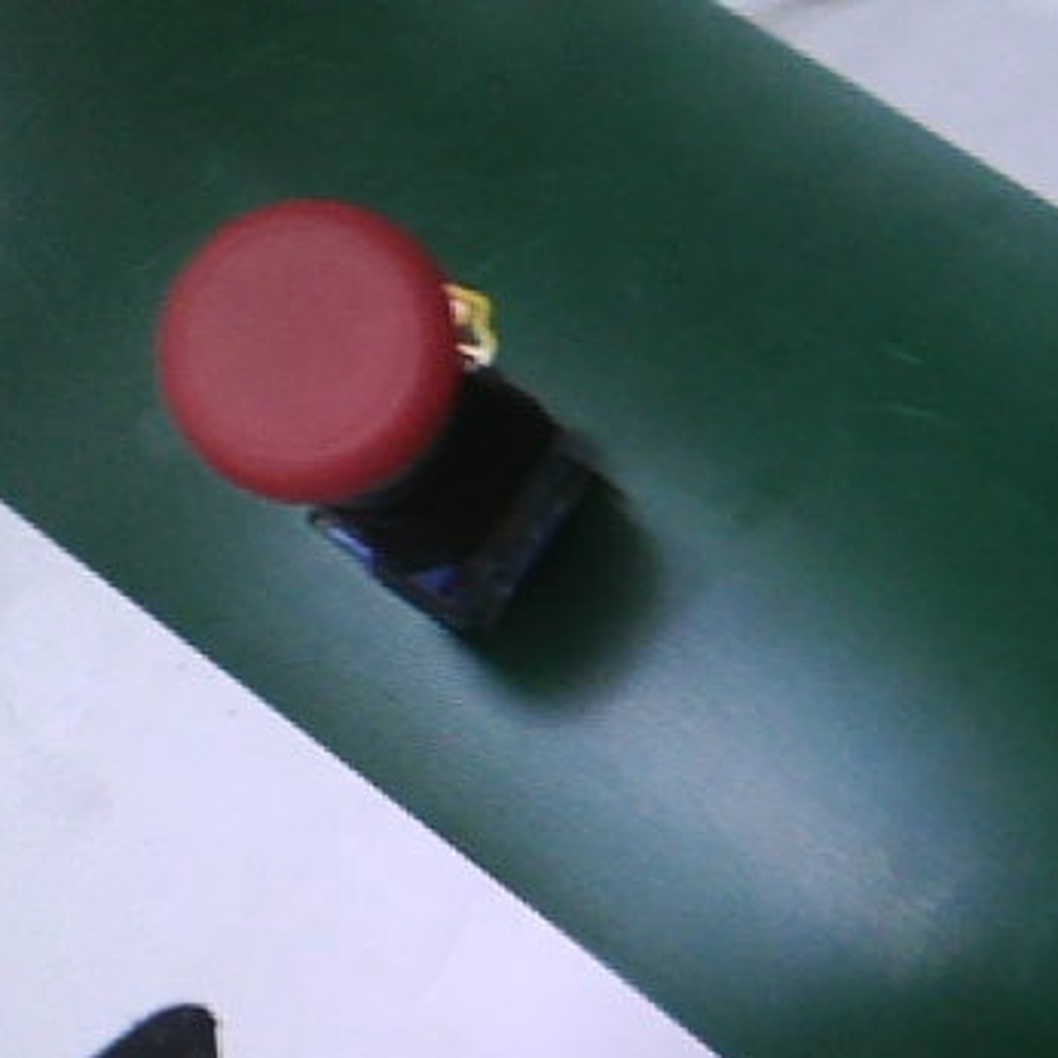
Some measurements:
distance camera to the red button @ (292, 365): 5.7 inches
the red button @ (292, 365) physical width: 1.1 inches
